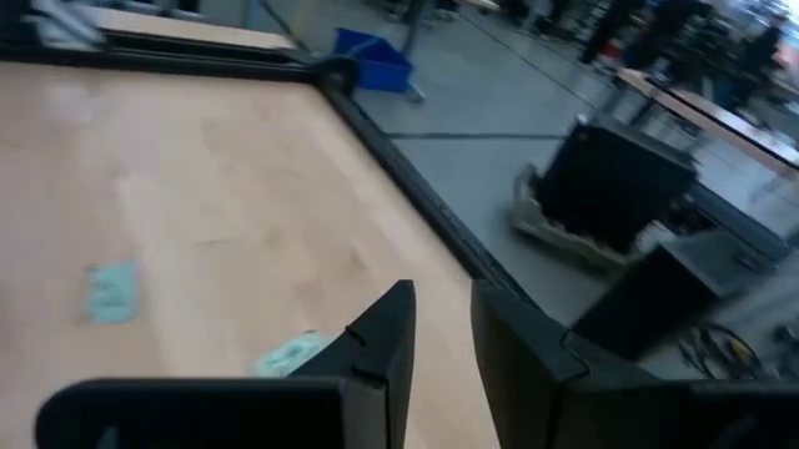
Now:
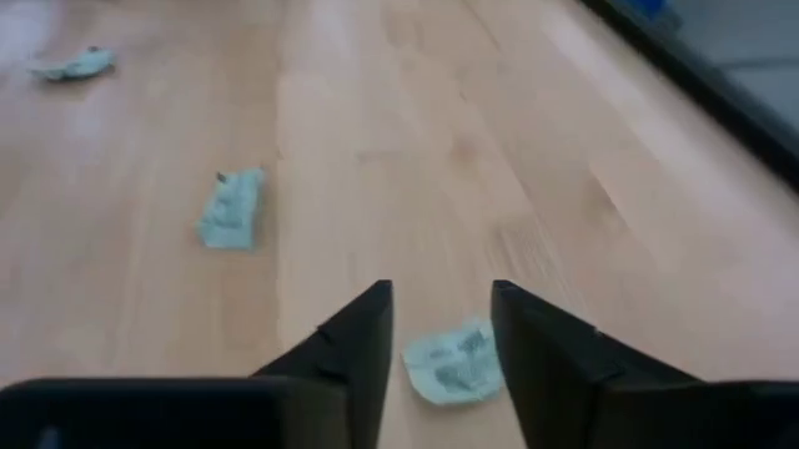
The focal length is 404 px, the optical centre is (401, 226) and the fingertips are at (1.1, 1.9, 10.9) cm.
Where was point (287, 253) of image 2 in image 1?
[164, 318]
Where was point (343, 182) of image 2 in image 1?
[193, 263]
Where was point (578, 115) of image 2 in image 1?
[342, 208]
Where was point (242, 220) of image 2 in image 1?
[125, 299]
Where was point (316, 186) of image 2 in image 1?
[173, 268]
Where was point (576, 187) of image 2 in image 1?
[343, 257]
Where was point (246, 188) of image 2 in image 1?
[121, 276]
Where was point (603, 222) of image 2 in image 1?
[360, 278]
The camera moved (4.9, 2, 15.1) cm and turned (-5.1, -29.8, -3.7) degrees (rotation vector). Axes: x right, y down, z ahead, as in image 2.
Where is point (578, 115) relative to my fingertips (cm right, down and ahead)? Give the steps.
Match in image 1: (342, 208)
Lens distortion: small
Without the rotation = (342, 208) rotated by (5.1, 29.8, 3.7) degrees = (563, 172)
Disparity in y = 172 - 115 = 57 px
Pixels from centre = 172 - 226 = -54 px
Depth = (focal length * move down - pixels from centre * move ahead) / disparity = (404 * 2 - (-54) * 15.1) / 57 = (808 - (-815.4)) / 57 = 1623.4 / 57 = 28.5 cm
Right of the camera = (x - centre x) * depth / focal length = (578 - 401) * 28.5 / 404 = 12.5 cm
Down from the camera = (y - centre y) * depth / focal length = (115 - 226) * 28.5 / 404 = -7.8 cm
From the fingertips = (right, down, depth) - fingertips = (12.5, -7.8, 28.5) - (1.1, 1.9, 10.9) = (11.4, -9.7, 17.6) cm
Would the fingertips close on that exact spot? no
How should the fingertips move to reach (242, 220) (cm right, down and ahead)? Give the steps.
Match in image 1: (125, 299)
Lens distortion: small
Without the rotation = (125, 299) rotated by (5.1, 29.8, 3.7) degrees = (368, 244)
Disparity in x = 368 - 242 = 126 px
Pixels from centre = 368 - 401 = -33 px
Depth = (focal length * move right - pixels from centre * move ahead) / disparity = (404 * 4.9 - (-33) * 15.1) / 126 = (1979.6 - (-498.3)) / 126 = 2477.9 / 126 = 19.7 cm
Right of the camera = (x - centre x) * depth / focal length = (242 - 401) * 19.7 / 404 = -7.8 cm
Down from the camera = (y - centre y) * depth / focal length = (220 - 226) * 19.7 / 404 = -0.3 cm
From the fingertips = (right, down, depth) - fingertips = (-7.8, -0.3, 19.7) - (1.1, 1.9, 10.9) = (-8.9, -2.2, 8.8) cm
Would the fingertips close on that exact spot? no
